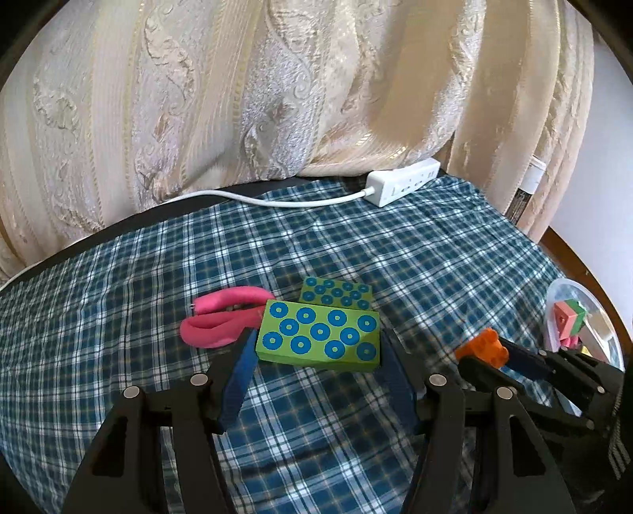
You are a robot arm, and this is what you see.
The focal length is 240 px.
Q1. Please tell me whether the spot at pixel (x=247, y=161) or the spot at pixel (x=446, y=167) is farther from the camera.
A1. The spot at pixel (x=446, y=167) lies farther out.

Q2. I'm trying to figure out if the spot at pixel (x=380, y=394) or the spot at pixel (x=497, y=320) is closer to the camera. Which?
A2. The closer one is the spot at pixel (x=380, y=394).

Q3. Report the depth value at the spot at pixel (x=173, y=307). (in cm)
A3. 19.8cm.

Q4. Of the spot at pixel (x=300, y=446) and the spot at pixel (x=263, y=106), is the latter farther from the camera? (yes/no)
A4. Yes.

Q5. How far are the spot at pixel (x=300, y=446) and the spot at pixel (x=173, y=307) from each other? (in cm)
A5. ~16.2cm

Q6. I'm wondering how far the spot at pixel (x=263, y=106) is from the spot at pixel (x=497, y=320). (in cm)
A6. Somewhere around 33.6cm.

